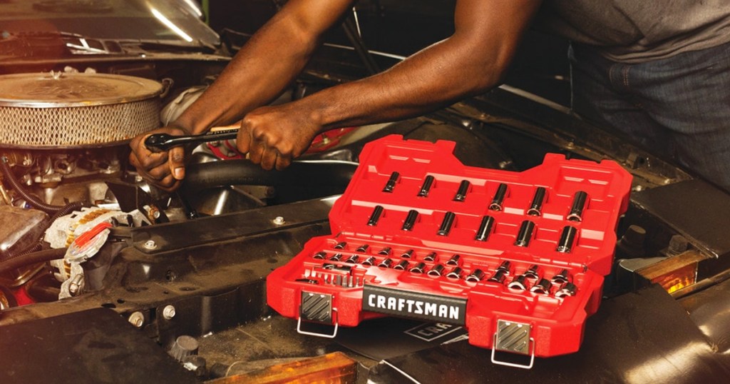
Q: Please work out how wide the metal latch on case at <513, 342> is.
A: 0.05 meters.
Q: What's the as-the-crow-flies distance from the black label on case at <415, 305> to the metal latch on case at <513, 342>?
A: 0.11 meters.
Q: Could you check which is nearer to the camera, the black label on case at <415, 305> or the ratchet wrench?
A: The black label on case.
